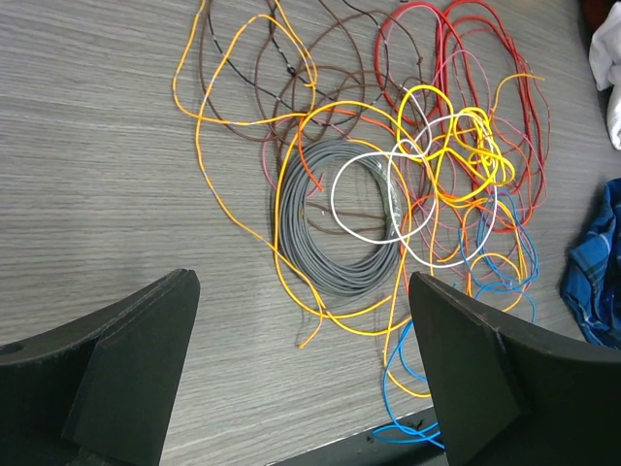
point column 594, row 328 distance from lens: 48 cm
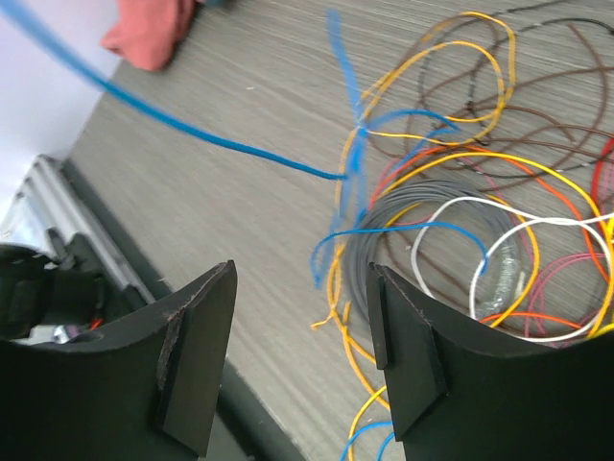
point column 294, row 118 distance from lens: 35 cm
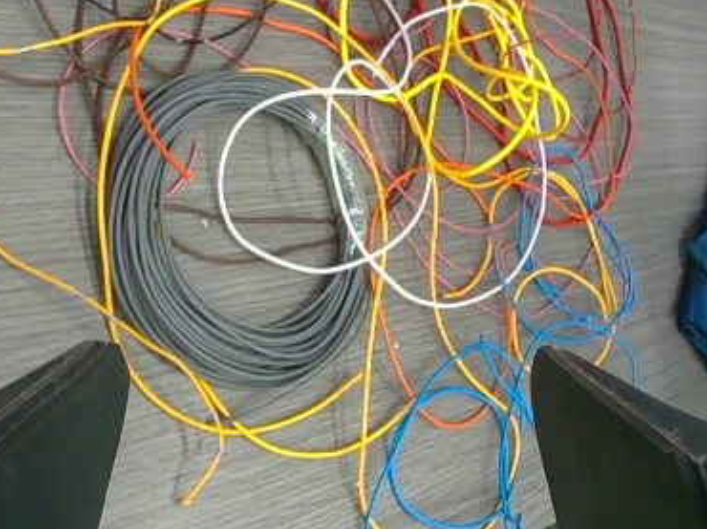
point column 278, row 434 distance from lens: 29 cm
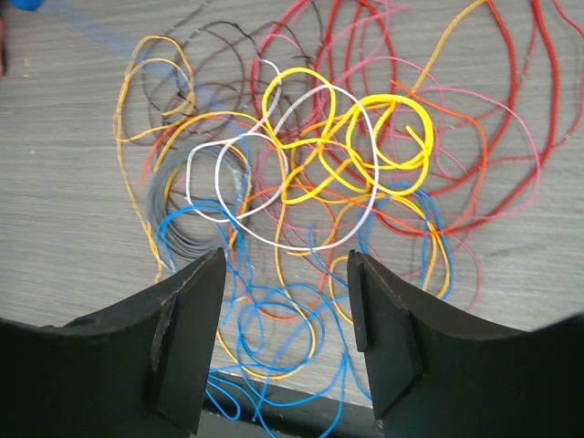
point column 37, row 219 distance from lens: 44 cm
